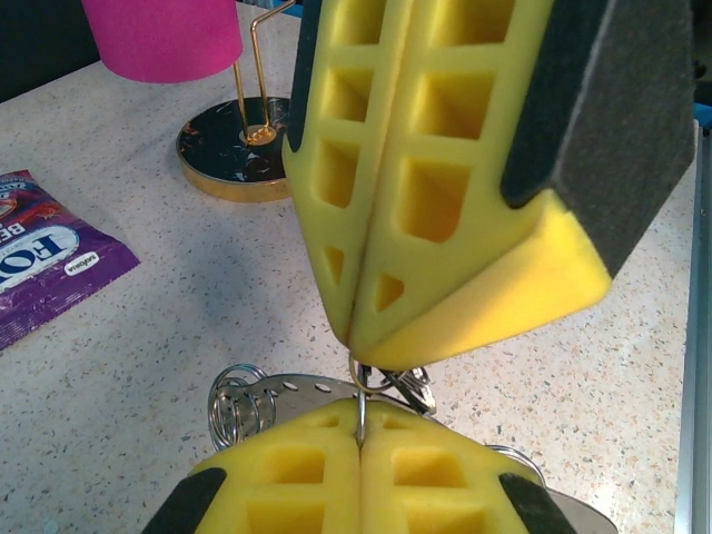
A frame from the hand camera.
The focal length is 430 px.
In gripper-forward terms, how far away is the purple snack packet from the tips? 203 mm
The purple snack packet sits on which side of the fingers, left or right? Left
